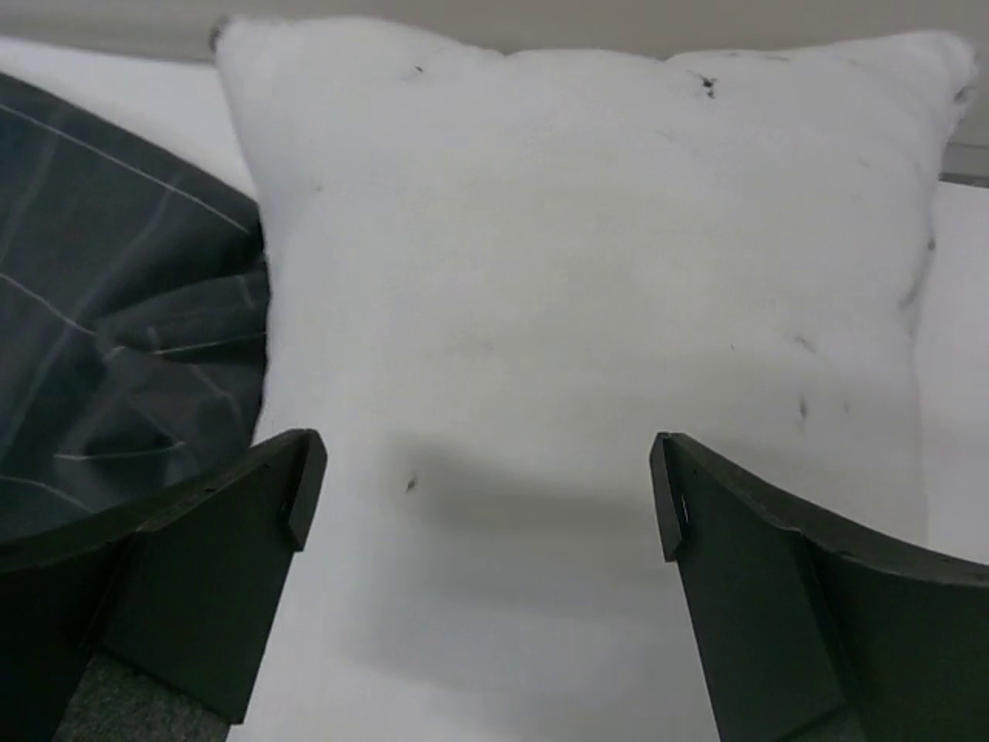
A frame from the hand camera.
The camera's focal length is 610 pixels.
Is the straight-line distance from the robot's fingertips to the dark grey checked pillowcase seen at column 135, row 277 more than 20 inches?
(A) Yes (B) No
B
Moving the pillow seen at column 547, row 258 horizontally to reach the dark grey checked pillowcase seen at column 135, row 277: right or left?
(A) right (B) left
B
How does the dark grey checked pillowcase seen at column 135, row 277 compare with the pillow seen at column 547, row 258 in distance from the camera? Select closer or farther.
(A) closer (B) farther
B
